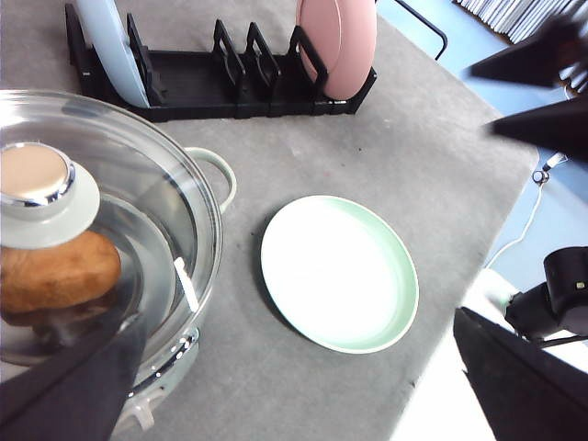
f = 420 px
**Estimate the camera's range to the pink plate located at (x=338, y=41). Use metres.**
0.557 m

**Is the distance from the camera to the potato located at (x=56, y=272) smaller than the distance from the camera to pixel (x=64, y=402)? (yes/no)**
No

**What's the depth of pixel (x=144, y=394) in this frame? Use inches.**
10.3 in

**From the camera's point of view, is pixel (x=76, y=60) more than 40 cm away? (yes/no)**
Yes

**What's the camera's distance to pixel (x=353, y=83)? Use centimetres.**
59.4 cm

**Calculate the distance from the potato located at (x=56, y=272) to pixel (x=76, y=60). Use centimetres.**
29.4 cm

